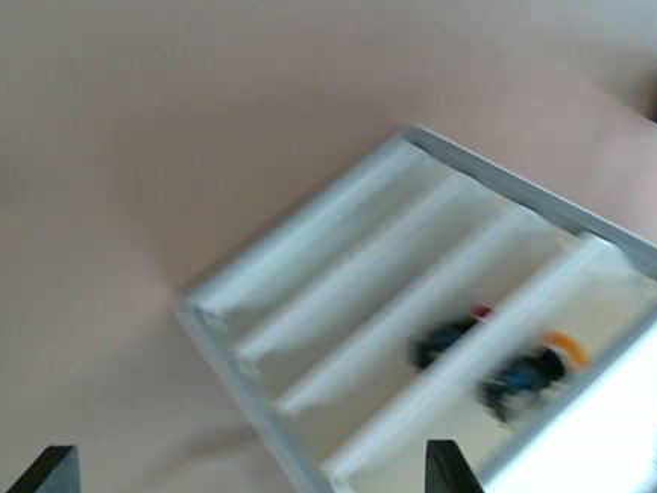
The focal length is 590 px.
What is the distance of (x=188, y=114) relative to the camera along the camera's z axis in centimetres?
43.9

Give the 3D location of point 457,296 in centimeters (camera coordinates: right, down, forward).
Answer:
(9.9, 3.9, 46.4)

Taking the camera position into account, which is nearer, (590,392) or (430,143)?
(590,392)

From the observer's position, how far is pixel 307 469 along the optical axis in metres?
0.395

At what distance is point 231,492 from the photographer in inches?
28.73

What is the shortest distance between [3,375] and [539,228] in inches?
17.47

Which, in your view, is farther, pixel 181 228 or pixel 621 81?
pixel 621 81

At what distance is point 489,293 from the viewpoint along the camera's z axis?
484 millimetres

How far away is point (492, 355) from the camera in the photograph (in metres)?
0.421

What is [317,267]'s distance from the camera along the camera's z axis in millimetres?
549

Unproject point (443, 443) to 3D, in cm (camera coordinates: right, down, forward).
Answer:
(2.8, 4.9, 14.7)

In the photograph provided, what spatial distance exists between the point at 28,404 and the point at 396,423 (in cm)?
32.0

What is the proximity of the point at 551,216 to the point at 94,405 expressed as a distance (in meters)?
0.430

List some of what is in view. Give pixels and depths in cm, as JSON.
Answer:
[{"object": "button", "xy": [569, 348], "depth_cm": 44.3}]

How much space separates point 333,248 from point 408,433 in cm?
19.5

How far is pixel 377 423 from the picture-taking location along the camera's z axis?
15.47 inches

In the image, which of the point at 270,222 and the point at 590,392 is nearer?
the point at 590,392

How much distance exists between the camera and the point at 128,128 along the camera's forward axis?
41.8 centimetres
